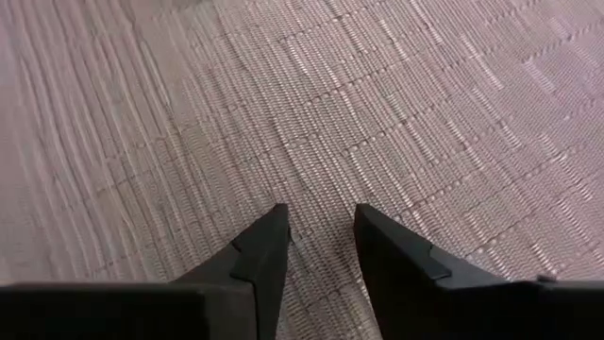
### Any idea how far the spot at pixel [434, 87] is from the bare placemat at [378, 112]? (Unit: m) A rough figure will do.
0.03

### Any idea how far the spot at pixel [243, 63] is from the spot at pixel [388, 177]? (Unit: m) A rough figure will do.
0.07

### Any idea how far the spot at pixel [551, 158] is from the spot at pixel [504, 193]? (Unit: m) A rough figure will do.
0.03

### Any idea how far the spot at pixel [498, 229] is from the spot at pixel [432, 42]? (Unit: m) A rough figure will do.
0.08

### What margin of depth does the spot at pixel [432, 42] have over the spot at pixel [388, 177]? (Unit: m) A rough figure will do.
0.02

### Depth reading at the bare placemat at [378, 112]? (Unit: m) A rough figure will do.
0.12

